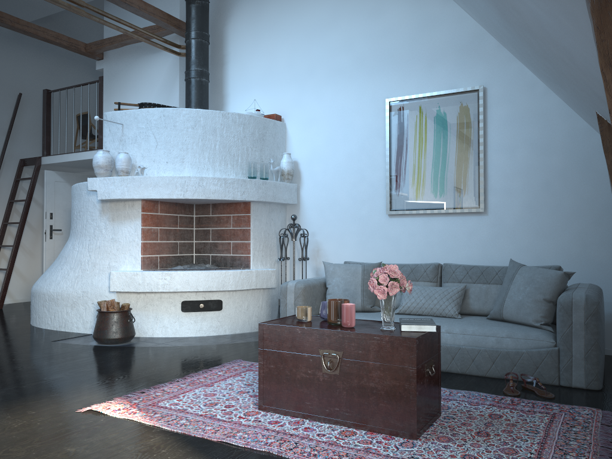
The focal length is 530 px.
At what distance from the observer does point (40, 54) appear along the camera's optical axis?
8606 millimetres

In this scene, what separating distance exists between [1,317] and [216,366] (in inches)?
159

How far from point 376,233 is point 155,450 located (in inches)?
139

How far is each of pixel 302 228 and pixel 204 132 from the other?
1409 millimetres

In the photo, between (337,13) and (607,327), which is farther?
(337,13)

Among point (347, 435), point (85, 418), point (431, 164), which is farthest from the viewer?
point (431, 164)

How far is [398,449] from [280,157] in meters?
4.08

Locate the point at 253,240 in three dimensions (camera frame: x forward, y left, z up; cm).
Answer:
(563, 56, -12)

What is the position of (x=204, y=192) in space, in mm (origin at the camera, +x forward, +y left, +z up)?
(5262, 1012, 365)

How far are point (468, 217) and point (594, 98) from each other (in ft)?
5.96

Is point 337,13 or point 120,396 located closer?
point 120,396

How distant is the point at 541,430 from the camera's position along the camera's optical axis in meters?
2.66

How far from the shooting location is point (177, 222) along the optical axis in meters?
5.74

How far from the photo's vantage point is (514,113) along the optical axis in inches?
191

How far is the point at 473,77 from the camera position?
504 centimetres

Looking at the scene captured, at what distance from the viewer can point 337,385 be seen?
2.74 meters

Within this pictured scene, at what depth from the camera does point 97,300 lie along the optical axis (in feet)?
17.8

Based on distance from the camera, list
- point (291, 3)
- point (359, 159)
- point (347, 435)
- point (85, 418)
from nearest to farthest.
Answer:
point (347, 435)
point (85, 418)
point (359, 159)
point (291, 3)

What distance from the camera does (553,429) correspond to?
267cm

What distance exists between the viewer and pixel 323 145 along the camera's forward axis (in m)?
5.83

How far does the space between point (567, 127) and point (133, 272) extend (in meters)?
4.23

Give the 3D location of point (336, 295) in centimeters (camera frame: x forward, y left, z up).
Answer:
(458, -27, -57)

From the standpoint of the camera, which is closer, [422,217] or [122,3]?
[422,217]
